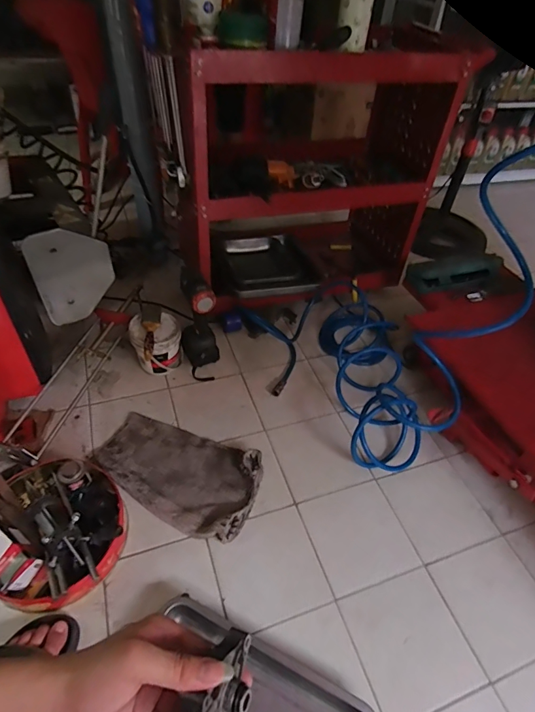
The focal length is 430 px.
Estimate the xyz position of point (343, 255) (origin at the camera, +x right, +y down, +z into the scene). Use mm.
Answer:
(263, -349, 1471)

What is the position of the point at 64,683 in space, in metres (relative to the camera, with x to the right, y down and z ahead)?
(-0.132, 0.213, 0.277)

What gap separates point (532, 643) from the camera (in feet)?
2.487

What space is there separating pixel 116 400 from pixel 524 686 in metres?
0.999

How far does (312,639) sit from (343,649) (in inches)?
2.13

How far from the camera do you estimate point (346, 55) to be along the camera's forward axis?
0.931 metres

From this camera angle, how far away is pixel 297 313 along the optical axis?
1.360 metres

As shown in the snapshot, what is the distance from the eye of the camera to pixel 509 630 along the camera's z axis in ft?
2.537

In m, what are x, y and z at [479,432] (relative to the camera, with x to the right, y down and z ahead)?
(0.469, 0.169, 0.943)

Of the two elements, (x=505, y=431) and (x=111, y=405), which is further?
(x=111, y=405)

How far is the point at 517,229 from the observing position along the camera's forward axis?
1806 mm

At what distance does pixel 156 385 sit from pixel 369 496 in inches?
23.34

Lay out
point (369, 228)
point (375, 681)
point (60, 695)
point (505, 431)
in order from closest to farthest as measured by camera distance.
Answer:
point (60, 695), point (375, 681), point (505, 431), point (369, 228)

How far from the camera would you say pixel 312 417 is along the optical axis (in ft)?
3.547

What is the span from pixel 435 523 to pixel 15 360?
3.174ft

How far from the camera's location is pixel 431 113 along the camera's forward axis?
116.4 centimetres

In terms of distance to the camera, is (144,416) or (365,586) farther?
(144,416)

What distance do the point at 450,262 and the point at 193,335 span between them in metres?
0.724

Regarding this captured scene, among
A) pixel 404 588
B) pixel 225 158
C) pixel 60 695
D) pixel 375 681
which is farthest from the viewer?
pixel 225 158

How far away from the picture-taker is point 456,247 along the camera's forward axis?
5.603ft

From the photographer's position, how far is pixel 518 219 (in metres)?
1.872

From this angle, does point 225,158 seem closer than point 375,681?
No

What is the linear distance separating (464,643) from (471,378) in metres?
0.539
